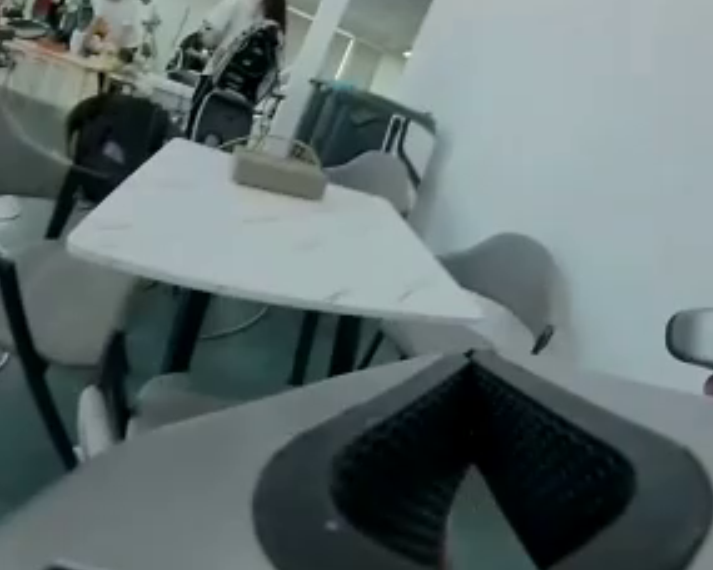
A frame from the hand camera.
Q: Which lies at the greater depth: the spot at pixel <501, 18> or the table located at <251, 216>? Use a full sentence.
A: Comparing the table located at <251, 216> and the spot at pixel <501, 18>, the more distant object is the spot at pixel <501, 18>.
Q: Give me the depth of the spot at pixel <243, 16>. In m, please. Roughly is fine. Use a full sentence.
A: The camera sees the spot at pixel <243, 16> at a depth of 1.7 m.
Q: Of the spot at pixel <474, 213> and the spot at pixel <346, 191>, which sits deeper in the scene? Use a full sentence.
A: Of the spot at pixel <474, 213> and the spot at pixel <346, 191>, the more distant from the viewpoint is the spot at pixel <474, 213>.
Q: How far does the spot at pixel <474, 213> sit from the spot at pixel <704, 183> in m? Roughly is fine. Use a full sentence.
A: As the crow flies, the spot at pixel <704, 183> to the spot at pixel <474, 213> is 1.2 m.
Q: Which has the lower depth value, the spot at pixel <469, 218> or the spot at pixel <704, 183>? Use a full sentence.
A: Of the two, the spot at pixel <469, 218> and the spot at pixel <704, 183>, the one nearest the camera is the spot at pixel <704, 183>.
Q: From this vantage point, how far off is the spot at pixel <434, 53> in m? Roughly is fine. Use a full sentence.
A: The distance from the camera to the spot at pixel <434, 53> is 2.6 m.
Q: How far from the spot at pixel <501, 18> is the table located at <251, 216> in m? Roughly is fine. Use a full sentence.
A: As the crow flies, the table located at <251, 216> to the spot at pixel <501, 18> is 2.1 m.
